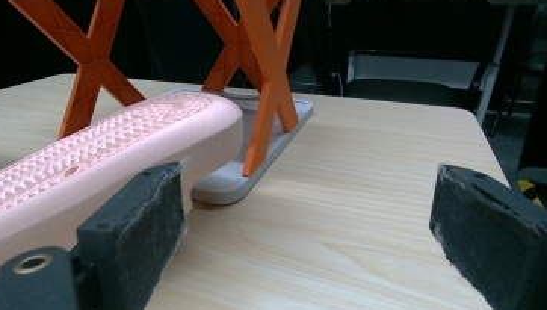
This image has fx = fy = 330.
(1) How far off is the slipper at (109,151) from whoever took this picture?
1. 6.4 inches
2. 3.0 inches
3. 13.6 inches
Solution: 1
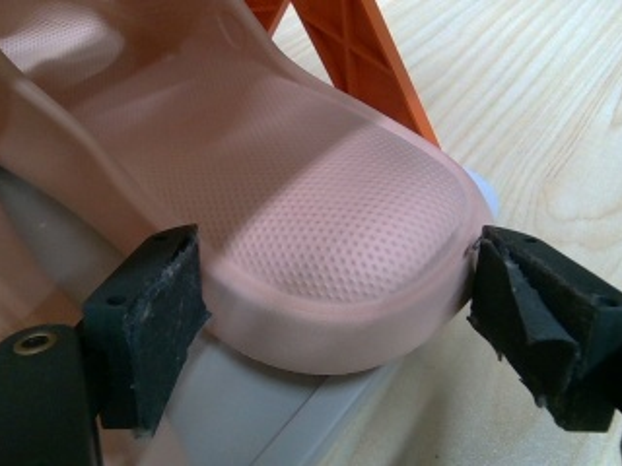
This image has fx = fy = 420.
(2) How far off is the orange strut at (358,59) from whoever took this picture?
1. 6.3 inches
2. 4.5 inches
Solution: 1
